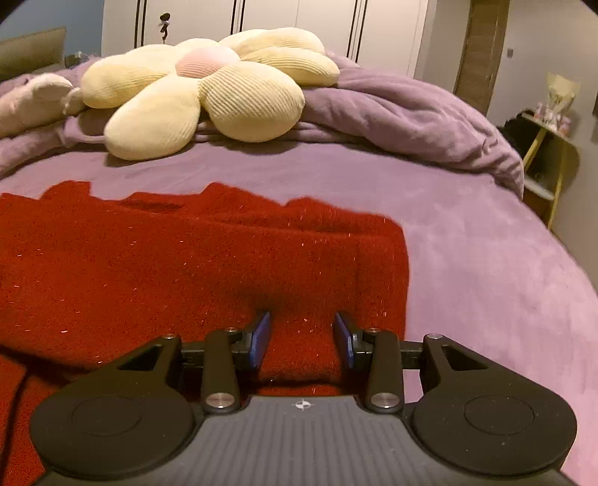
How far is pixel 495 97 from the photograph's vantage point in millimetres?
1993

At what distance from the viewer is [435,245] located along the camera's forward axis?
0.800ft

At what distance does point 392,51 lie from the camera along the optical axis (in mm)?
1431

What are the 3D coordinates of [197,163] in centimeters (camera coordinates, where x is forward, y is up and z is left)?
(34.5, 11.9, 14.4)

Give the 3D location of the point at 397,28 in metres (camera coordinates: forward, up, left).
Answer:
(1.315, 1.469, -0.616)

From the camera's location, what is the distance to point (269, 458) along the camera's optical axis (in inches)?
1.58

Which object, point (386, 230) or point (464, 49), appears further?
point (464, 49)

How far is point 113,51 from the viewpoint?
136.5cm

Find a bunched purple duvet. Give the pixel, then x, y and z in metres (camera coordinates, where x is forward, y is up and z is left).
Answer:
(411,116), at (0.413, 0.234, -0.186)

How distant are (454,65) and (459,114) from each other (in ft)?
11.277

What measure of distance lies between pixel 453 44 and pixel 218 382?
399.0 centimetres

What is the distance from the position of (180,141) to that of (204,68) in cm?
18.8

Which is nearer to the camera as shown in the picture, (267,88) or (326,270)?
(326,270)

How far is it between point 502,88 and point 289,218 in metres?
3.010

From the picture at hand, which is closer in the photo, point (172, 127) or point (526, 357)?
point (526, 357)

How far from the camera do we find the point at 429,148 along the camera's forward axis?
0.407 metres

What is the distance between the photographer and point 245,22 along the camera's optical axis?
4.434 feet

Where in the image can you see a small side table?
[539, 188]

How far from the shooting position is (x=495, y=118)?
2.042m
